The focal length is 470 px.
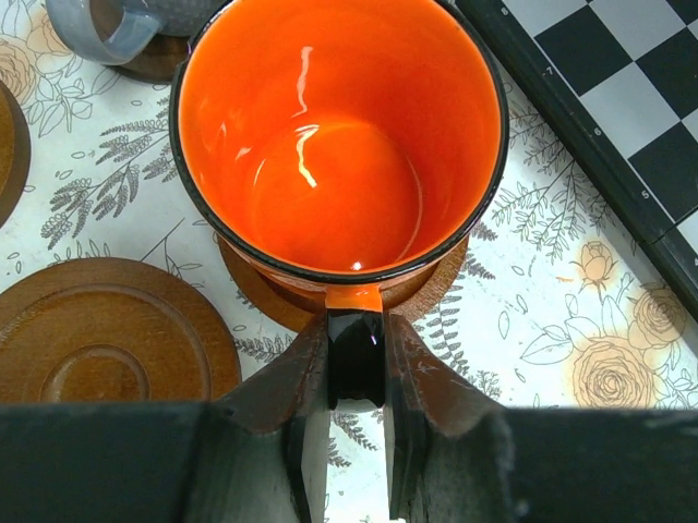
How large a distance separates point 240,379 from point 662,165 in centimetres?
20.9

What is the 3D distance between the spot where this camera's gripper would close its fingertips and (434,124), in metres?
0.068

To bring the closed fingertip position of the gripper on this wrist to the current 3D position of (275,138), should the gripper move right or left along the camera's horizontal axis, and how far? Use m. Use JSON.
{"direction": "left", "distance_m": 0.031}

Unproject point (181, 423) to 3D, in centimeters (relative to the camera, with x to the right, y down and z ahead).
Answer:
(-1.2, 1.1, 3.3)

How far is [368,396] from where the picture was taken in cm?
11.9

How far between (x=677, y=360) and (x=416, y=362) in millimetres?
182

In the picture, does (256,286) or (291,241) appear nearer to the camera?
(291,241)

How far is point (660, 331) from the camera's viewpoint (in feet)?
0.697

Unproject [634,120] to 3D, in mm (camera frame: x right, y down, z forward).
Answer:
(131, -65, 209)

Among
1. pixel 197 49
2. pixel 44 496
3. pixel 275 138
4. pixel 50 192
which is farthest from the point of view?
pixel 50 192

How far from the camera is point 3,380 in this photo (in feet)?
0.606

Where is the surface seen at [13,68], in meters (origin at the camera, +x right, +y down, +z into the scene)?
(-0.151, -0.087, 0.218)

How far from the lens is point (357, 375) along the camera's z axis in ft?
0.387

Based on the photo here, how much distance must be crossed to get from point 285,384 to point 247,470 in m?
0.043

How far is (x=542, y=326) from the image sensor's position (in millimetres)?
210

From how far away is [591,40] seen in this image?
0.705 ft

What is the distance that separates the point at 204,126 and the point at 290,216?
0.159ft

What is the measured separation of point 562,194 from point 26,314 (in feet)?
0.783

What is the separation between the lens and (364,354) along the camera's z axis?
0.119 m

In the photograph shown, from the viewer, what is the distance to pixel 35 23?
0.222 m

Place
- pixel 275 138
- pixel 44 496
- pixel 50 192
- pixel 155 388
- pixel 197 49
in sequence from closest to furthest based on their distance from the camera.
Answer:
pixel 44 496 → pixel 197 49 → pixel 275 138 → pixel 155 388 → pixel 50 192

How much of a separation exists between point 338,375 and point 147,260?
4.90 inches

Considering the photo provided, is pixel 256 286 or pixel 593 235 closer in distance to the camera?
pixel 256 286

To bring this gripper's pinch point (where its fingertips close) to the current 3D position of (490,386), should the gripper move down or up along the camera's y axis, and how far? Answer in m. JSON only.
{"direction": "down", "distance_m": 0.035}

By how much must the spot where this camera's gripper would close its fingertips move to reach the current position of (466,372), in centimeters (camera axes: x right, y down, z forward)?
(4.7, 2.9, 5.5)

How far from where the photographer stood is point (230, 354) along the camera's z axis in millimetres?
190
